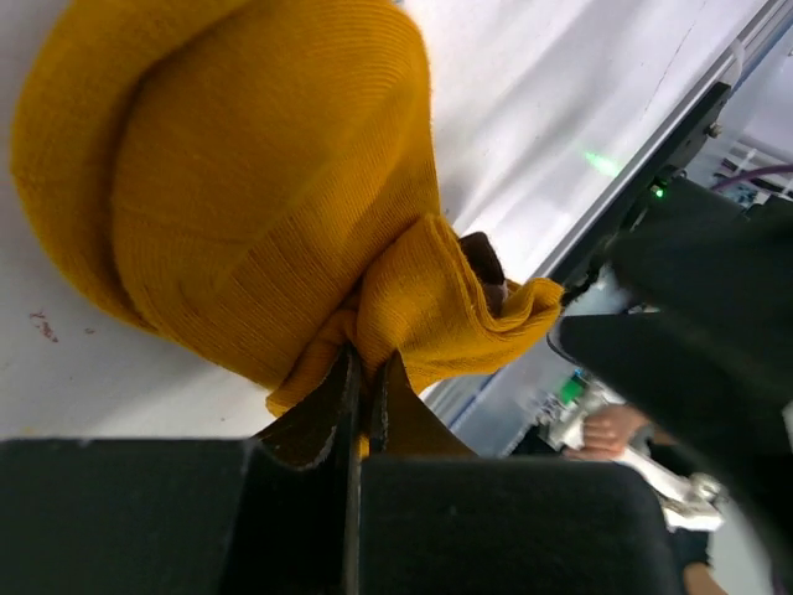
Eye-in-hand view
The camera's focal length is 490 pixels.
Q1. How far sideways must you move the gripper to be aligned with the fabric near (249,185)? Report lengths in cm. Reply in plain English.
A1. 2.0 centimetres left, roughly.

